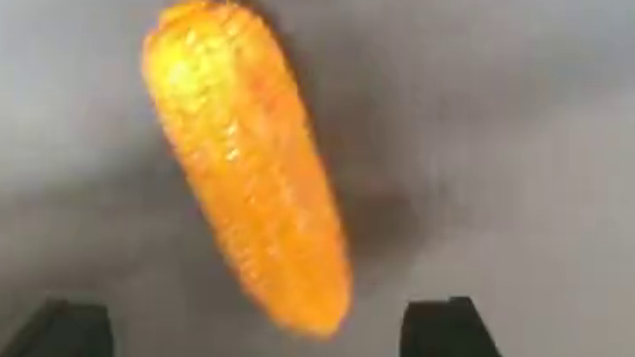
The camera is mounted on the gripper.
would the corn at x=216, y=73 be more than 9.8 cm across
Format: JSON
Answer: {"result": false}
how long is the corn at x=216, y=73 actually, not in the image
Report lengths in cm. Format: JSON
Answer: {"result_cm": 12.7}
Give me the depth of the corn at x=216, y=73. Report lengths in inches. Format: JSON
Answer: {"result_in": 8.4}
